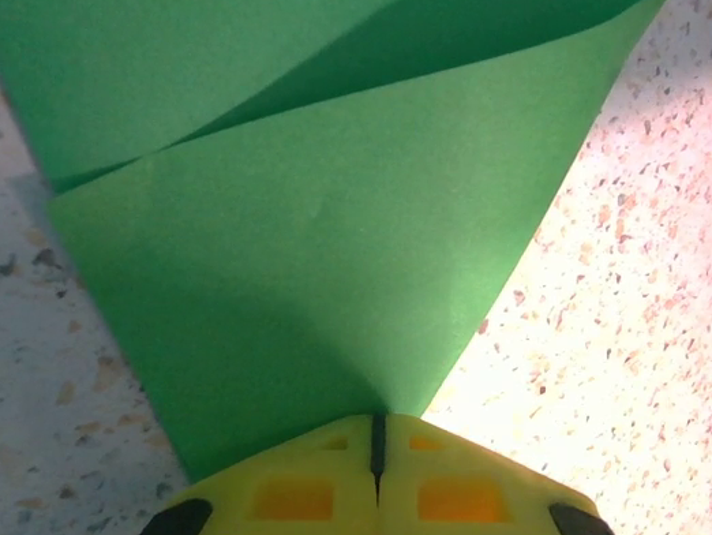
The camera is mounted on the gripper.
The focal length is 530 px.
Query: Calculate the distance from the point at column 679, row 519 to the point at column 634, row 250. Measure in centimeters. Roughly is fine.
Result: 11 cm
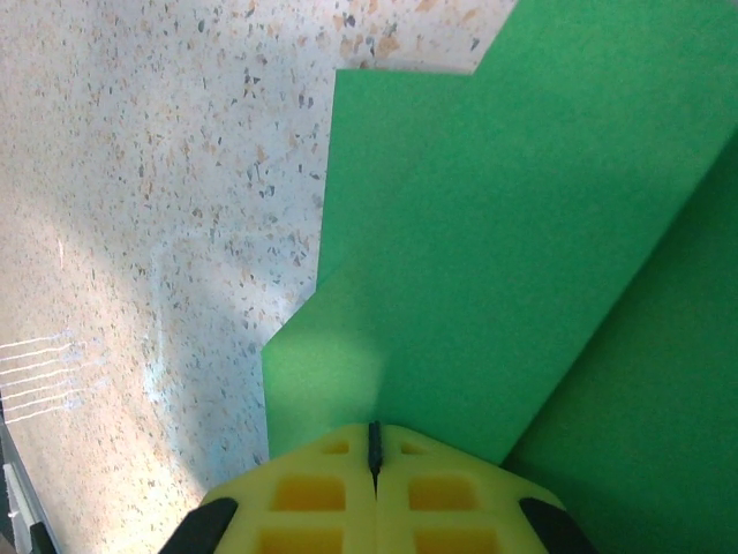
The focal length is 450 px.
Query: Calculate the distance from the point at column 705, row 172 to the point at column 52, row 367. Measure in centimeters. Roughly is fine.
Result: 39 cm
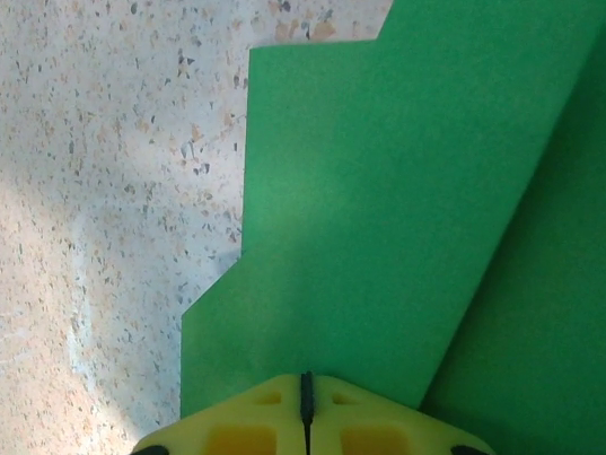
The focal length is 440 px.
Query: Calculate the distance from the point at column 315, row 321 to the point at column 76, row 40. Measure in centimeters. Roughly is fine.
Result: 13 cm
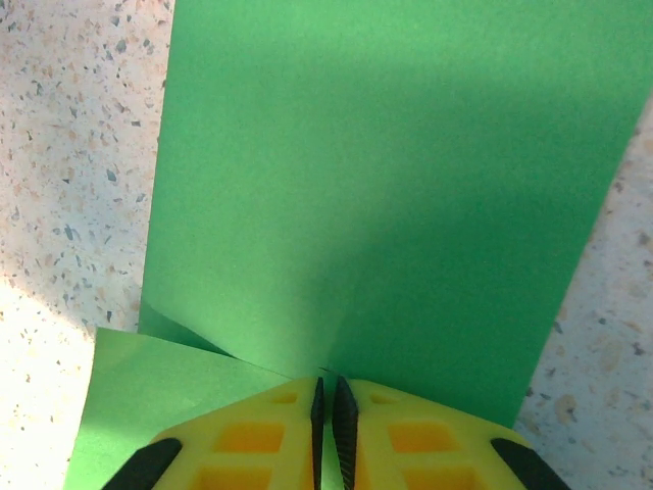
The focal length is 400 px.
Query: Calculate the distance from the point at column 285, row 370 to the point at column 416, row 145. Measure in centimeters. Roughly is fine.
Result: 6 cm
